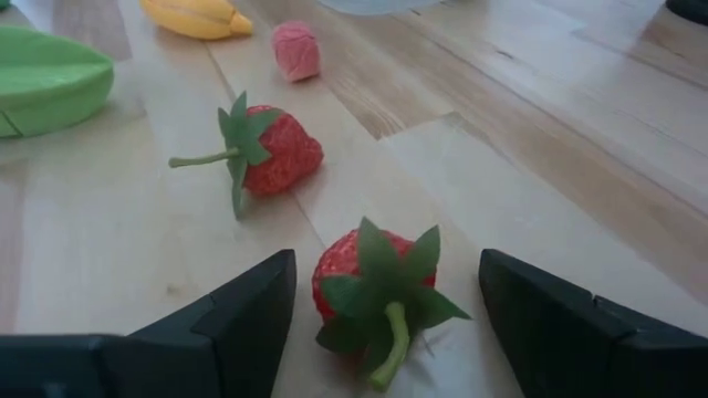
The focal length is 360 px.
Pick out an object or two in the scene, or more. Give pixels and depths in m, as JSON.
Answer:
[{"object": "yellow banana", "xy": [199, 17], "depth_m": 0.214}, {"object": "small pink berry", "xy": [295, 50], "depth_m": 0.178}, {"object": "strawberry", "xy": [371, 281], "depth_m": 0.081}]

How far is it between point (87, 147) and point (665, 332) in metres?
0.21

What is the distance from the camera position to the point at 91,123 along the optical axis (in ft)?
0.58

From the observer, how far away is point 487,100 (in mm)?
176

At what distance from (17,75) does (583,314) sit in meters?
0.22

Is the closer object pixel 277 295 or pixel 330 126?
pixel 277 295

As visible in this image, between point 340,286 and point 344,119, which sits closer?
point 340,286

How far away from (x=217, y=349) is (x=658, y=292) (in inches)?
4.88

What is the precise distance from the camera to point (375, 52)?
8.36 inches

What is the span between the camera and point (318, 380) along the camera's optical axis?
0.312 ft

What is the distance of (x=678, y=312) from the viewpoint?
0.10 metres

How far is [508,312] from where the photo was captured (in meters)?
0.09

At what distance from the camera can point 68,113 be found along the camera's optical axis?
165mm

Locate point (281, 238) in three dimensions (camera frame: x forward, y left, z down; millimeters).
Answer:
(126, 26, 13)

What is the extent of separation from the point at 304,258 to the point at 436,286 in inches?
1.72

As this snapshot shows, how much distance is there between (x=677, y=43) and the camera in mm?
206

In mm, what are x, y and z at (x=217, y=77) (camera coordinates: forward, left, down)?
(200, 77, -69)

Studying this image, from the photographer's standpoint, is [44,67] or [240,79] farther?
[240,79]
